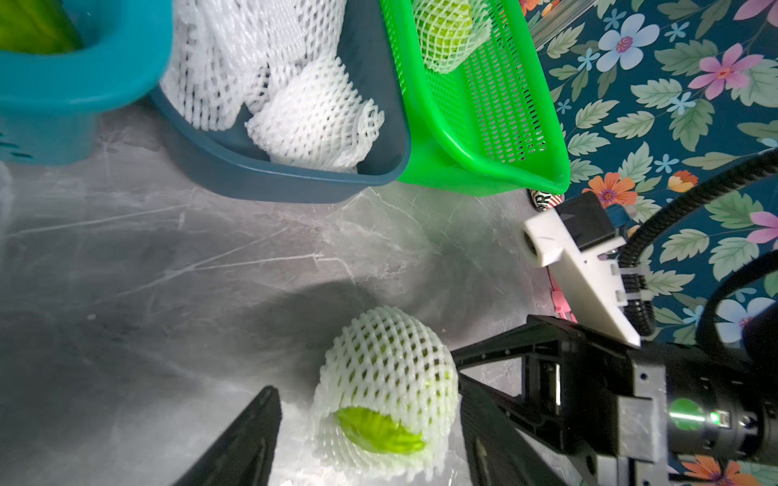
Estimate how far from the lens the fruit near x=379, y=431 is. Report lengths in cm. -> 14.0 cm.
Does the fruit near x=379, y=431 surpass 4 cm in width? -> No.
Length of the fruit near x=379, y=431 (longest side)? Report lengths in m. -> 0.048 m.
